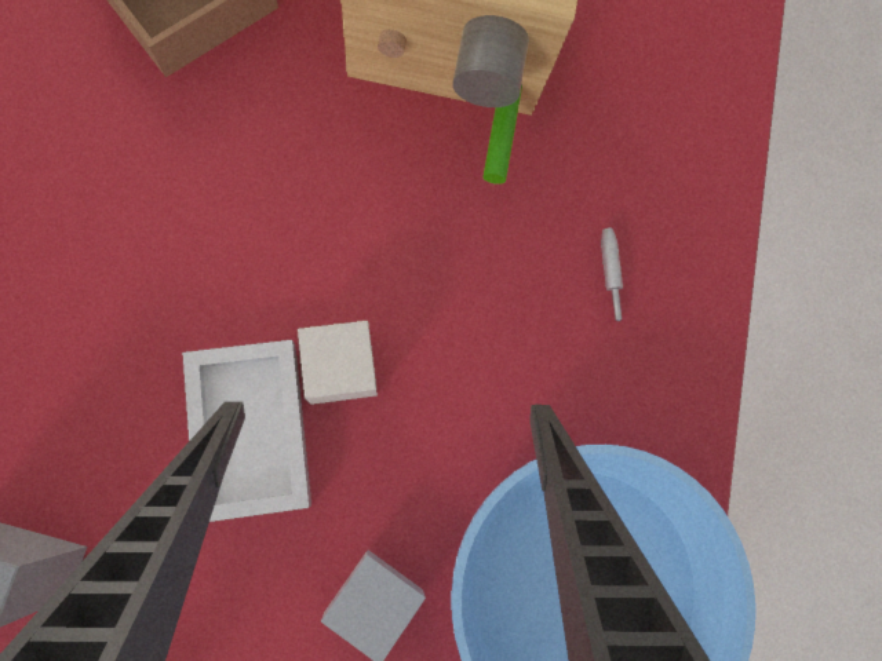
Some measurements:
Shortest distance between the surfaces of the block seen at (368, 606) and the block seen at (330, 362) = 76 mm
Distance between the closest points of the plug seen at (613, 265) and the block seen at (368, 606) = 171 mm
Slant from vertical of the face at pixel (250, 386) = 90°
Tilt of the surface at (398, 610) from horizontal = 0°
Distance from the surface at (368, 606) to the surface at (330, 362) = 114 mm
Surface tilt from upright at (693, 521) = 18°
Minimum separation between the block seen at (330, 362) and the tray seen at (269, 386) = 5 mm
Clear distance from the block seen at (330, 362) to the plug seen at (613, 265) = 130 mm
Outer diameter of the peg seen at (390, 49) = 13 mm
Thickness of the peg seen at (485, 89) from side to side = 32 mm
